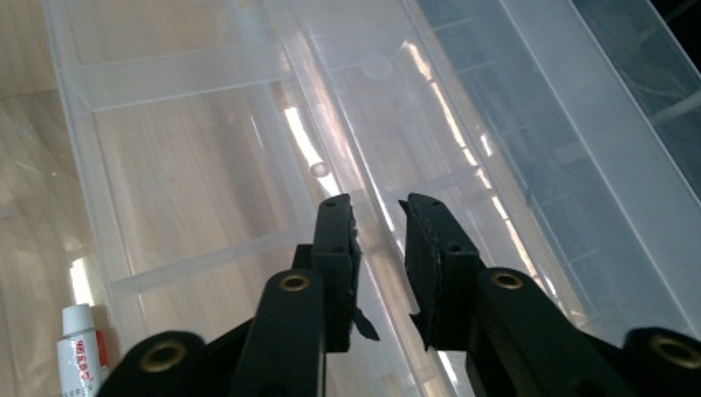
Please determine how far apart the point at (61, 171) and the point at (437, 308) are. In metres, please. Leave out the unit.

0.290

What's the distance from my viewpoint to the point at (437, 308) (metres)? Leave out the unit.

0.078

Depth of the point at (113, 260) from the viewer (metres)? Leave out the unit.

0.245

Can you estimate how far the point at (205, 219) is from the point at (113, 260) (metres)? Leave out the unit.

0.065

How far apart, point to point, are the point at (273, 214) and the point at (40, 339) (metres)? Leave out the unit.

0.164

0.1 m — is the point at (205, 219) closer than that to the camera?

No

